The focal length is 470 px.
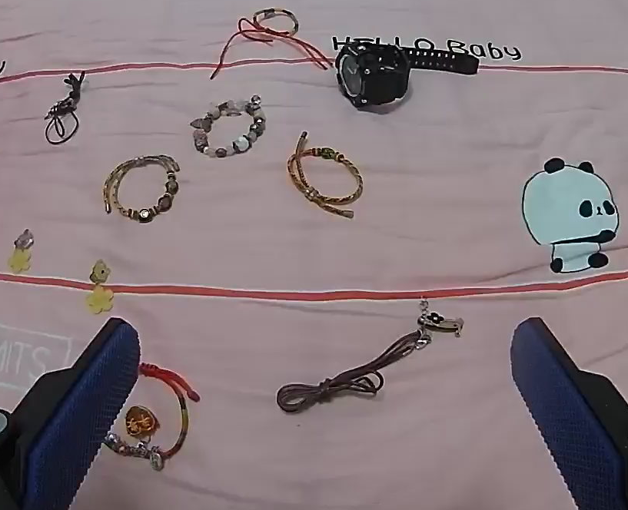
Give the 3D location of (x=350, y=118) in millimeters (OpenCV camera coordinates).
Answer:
(30, -115, 385)

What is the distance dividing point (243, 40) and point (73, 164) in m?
0.21

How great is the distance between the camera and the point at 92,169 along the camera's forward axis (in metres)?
0.37

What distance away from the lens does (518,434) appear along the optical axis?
25.3cm

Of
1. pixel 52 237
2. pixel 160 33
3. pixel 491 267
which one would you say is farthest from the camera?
pixel 160 33

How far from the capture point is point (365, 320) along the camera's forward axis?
0.967ft

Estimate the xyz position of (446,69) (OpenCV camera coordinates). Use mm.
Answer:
(127, -175, 413)

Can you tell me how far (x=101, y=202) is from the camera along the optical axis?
1.144ft

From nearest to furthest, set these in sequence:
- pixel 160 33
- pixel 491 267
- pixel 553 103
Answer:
pixel 491 267, pixel 553 103, pixel 160 33

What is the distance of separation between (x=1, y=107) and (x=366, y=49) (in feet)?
1.29

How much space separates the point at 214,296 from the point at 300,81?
0.718ft

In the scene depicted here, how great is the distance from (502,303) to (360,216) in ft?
0.38

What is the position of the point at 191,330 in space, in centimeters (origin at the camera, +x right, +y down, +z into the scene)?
(-7.9, 5.0, 29.6)

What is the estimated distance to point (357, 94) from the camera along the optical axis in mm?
382

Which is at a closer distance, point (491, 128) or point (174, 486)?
point (174, 486)

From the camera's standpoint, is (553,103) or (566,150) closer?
(566,150)

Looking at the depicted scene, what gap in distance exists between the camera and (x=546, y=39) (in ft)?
1.45

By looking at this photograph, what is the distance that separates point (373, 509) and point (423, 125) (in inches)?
11.68

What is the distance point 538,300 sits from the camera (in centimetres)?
29.7

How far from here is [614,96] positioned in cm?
39.6

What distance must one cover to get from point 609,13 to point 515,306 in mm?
470

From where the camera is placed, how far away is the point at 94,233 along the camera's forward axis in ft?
1.10
